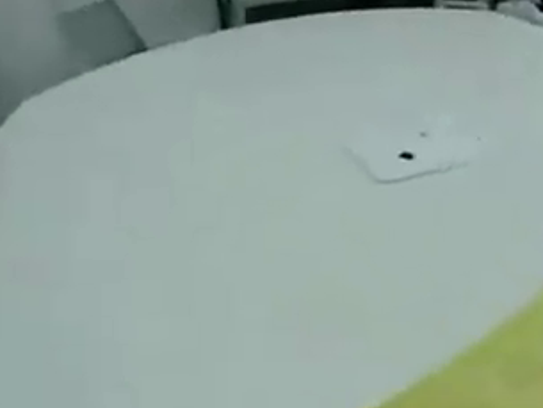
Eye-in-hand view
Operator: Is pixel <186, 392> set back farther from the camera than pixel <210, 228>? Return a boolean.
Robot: false
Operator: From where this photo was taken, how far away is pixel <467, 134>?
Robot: 25.9 cm
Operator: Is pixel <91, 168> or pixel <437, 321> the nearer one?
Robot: pixel <437, 321>
